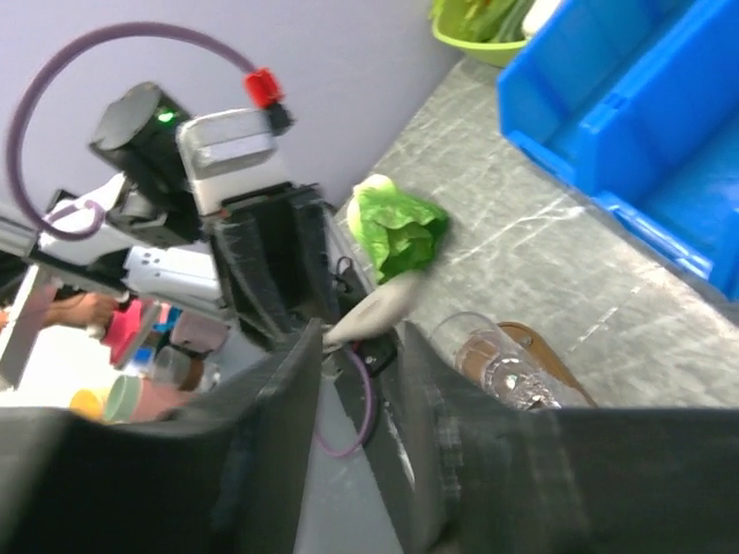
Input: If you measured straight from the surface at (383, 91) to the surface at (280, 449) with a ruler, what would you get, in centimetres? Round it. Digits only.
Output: 78
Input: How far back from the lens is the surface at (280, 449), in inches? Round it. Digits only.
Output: 4
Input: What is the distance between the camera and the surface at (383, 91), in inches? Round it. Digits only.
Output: 31
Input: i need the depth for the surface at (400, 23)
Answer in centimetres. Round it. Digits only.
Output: 74
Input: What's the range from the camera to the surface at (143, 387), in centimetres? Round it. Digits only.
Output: 85
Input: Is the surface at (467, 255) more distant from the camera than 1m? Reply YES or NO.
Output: NO
